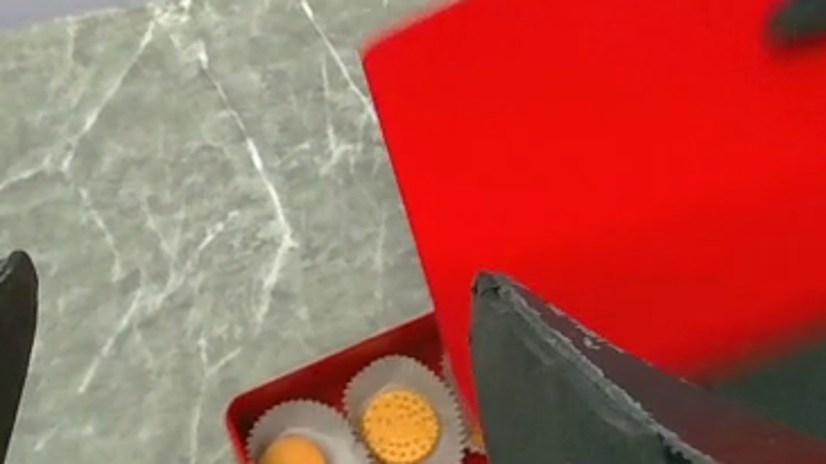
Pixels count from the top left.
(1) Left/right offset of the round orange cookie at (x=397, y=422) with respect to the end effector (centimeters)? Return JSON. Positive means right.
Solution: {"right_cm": 7.2}
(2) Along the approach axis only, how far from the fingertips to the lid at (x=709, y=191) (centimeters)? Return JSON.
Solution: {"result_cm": 9.8}
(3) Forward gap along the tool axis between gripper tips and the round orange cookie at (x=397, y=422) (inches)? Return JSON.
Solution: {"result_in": 6.0}
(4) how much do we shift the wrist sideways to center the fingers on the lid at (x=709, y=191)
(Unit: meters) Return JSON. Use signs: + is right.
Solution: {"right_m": 0.140}
